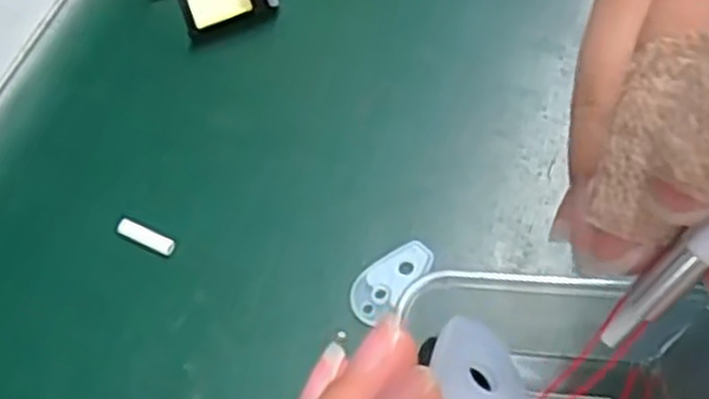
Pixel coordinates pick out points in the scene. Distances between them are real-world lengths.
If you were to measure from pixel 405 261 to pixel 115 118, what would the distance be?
13.7 centimetres

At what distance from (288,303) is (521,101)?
0.125 meters

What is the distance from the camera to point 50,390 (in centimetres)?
33.1

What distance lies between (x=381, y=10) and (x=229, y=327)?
150 millimetres

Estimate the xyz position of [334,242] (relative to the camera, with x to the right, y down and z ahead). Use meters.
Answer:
(-0.007, 0.016, 0.335)

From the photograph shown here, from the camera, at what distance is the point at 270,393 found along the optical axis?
32.0 cm

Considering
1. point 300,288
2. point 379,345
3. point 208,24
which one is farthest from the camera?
point 208,24

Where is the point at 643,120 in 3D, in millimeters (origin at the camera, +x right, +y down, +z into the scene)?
(35, -10, 97)

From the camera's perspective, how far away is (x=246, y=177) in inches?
13.74

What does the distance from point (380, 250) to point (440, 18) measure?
11.0 centimetres

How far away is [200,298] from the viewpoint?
0.334 meters

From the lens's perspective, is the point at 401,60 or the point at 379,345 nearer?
the point at 379,345

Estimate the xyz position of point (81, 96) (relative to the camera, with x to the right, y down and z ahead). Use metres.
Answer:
(-0.112, -0.044, 0.367)

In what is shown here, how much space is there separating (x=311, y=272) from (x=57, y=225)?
10.1 cm

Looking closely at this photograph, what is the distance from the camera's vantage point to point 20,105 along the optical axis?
1.207 feet

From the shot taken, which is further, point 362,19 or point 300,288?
point 362,19

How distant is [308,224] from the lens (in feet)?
1.114

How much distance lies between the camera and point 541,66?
1.138 feet

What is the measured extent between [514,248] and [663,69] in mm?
229

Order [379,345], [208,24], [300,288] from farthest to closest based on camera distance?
[208,24] → [300,288] → [379,345]

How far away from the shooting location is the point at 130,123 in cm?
36.2

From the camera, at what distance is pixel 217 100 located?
362 millimetres

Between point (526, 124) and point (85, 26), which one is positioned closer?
point (526, 124)
